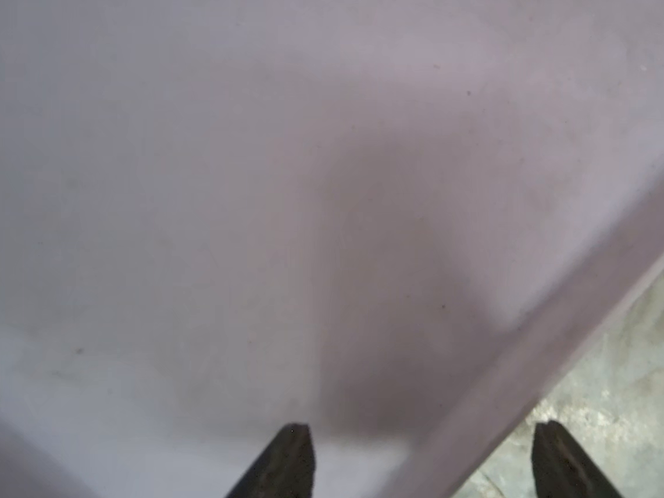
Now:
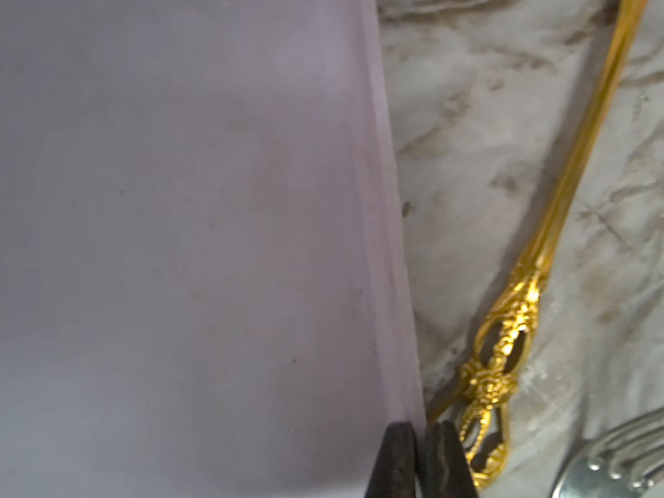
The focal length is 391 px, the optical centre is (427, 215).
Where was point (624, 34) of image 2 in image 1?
out of view
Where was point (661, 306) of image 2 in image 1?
out of view
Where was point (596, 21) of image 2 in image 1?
out of view
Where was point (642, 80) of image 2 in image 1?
out of view
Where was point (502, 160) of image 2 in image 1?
out of view
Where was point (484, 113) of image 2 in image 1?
out of view
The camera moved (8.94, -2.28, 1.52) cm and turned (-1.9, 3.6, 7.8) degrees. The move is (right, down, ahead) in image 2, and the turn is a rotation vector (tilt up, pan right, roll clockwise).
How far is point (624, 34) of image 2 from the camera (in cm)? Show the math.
Same point in image 1: out of view, so can't triangulate
Depth ≈ 9.3 cm
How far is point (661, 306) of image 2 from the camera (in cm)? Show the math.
Same point in image 1: out of view, so can't triangulate
Depth ≈ 10.5 cm
